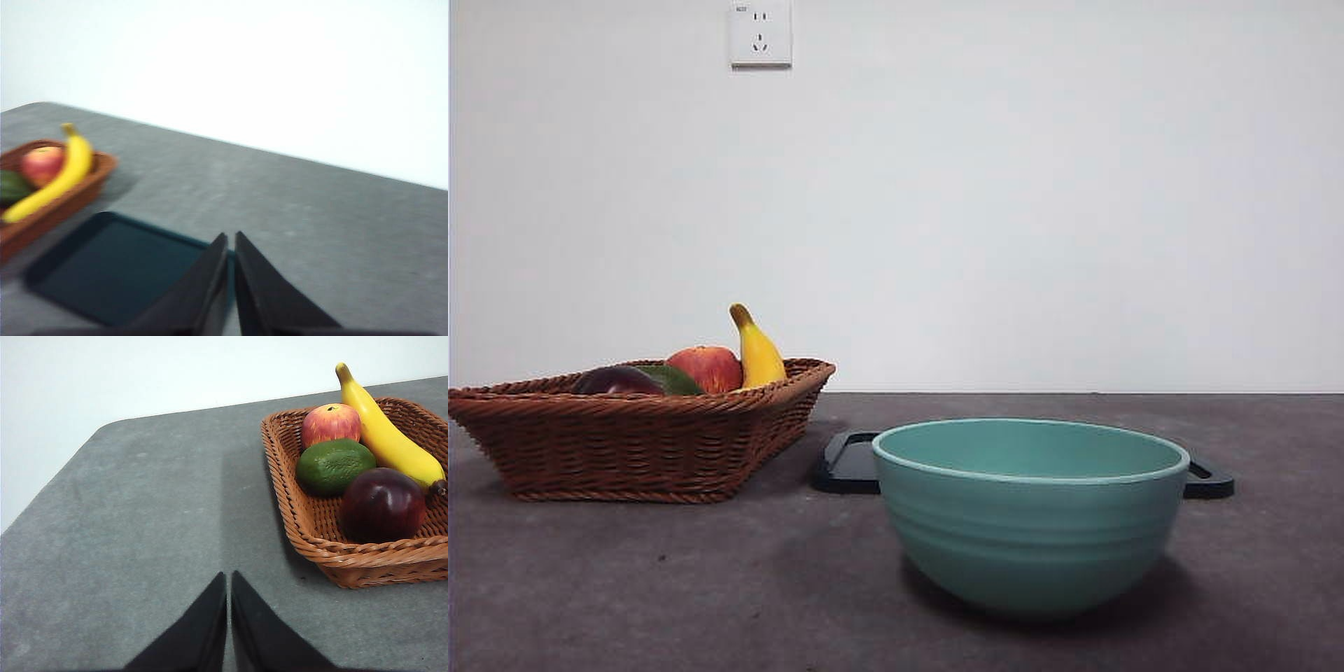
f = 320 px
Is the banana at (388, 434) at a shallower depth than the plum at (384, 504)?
no
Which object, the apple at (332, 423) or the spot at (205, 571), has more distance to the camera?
The apple at (332, 423).
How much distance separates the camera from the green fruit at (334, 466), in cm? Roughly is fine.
About 31 cm.
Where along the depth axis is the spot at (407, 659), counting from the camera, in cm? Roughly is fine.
The camera is 20 cm from the spot at (407, 659).
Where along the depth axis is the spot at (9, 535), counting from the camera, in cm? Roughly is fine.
Maybe 37 cm.
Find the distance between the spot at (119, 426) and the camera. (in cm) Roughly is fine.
I'd say 70 cm.
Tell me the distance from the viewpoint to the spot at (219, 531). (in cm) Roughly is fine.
Roughly 33 cm.
